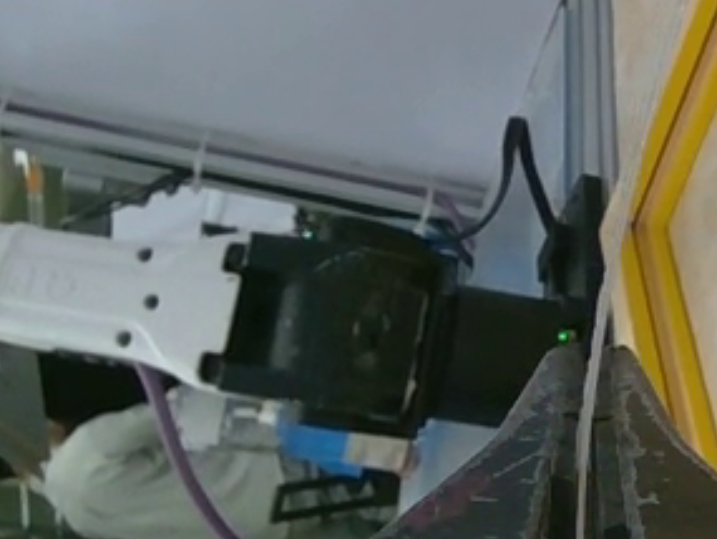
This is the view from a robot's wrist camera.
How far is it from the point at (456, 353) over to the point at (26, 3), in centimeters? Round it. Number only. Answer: 45
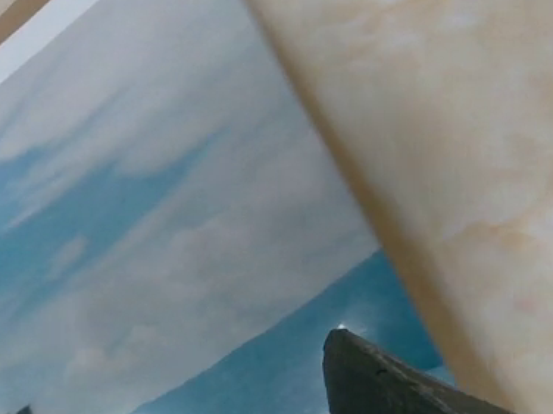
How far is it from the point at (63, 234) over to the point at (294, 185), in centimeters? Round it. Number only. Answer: 10
